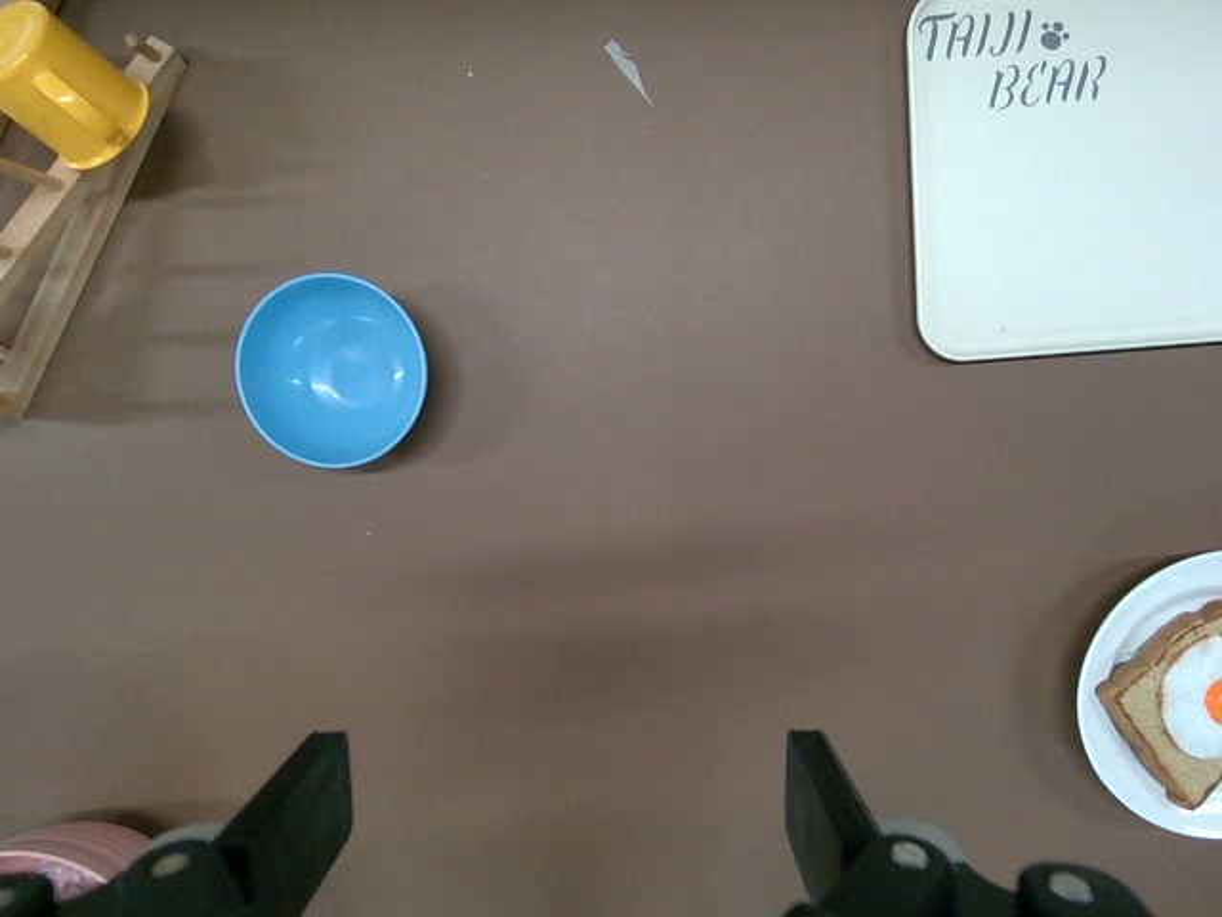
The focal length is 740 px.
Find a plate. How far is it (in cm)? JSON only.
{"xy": [1180, 587], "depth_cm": 54.8}
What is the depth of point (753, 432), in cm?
55.8
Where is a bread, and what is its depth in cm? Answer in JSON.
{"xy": [1131, 696], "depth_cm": 53.6}
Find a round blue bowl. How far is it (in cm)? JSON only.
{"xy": [329, 363], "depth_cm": 54.6}
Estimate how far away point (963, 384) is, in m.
0.55
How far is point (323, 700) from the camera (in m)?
0.59
